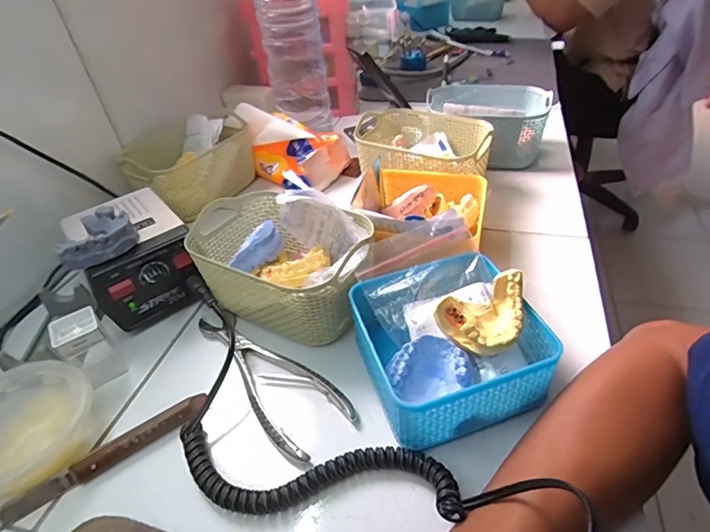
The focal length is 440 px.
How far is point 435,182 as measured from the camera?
0.52m

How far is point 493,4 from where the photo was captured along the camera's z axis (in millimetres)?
1280

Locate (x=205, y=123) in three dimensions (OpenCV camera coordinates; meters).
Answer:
(-0.204, -0.196, 0.617)

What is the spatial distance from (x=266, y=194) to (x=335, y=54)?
410mm

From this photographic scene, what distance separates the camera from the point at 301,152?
0.62 m

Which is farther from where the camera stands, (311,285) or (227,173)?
(227,173)

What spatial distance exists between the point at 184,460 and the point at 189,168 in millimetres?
422

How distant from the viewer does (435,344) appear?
0.34 m

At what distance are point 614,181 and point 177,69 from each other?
1568 millimetres

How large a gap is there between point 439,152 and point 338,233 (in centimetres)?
25.0

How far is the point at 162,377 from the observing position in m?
0.40

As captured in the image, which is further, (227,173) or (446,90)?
(446,90)

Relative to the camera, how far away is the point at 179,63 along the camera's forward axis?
0.77 meters

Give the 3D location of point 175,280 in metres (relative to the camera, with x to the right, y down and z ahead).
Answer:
(-0.177, 0.014, 0.446)

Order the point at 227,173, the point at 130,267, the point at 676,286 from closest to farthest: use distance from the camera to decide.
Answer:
the point at 130,267
the point at 227,173
the point at 676,286

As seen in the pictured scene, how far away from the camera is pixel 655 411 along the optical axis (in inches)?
10.71

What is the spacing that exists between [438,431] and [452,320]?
8.2cm

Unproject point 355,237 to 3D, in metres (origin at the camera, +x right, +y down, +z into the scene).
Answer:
(0.000, -0.028, 0.424)

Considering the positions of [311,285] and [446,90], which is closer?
[311,285]

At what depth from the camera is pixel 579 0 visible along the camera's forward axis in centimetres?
124.5

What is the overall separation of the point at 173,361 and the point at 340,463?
19.6cm

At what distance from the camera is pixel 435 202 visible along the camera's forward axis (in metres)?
0.51

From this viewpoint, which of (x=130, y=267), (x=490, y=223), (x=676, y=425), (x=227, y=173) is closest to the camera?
(x=676, y=425)
